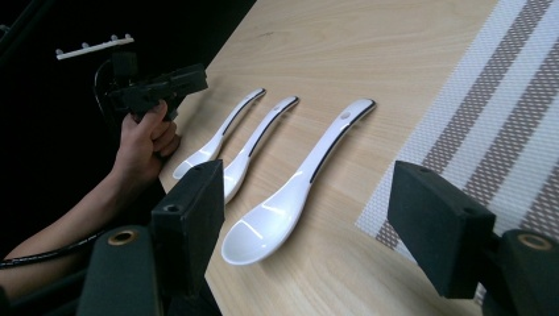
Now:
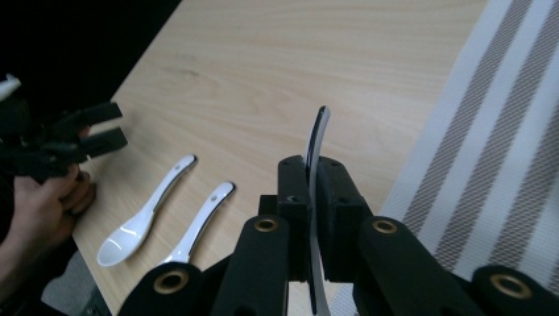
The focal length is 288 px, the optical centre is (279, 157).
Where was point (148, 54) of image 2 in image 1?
[232, 36]
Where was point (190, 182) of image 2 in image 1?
[257, 110]
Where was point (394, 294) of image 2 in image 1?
on the gripper
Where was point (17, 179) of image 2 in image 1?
[124, 122]
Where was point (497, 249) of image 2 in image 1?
out of view
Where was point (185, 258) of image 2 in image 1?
[245, 159]
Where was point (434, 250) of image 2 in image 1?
[526, 84]
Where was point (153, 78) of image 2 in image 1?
[235, 50]
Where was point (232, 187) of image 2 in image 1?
[295, 99]
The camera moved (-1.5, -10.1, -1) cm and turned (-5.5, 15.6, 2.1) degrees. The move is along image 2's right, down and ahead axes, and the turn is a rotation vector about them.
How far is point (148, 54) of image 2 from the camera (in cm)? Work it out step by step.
In image 1: (232, 36)
Lens distortion: small
With the camera's turn undone = (232, 36) rotated by (5.5, -15.6, -2.1) degrees = (135, -8)
Parallax in y = -8 - 54 = -62 px
Pixels from centre = -8 - 157 = -165 px
Depth = (focal length × move down - pixels from centre × move ahead) / parallax = (288 × (-10.1) - (-165) × (-1)) / (-62) = (-2908.8 - 165) / (-62) = -3073.8 / (-62) = 49.6 cm
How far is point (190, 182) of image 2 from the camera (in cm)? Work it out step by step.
In image 1: (257, 110)
Lens distortion: small
With the camera's turn undone = (257, 110) rotated by (5.5, -15.6, -2.1) degrees = (170, 79)
Parallax in y = 79 - 182 = -103 px
Pixels from centre = 79 - 157 = -78 px
Depth = (focal length × move down - pixels from centre × move ahead) / parallax = (288 × (-10.1) - (-78) × (-1)) / (-103) = (-2908.8 - 78) / (-103) = -2986.8 / (-103) = 29.0 cm
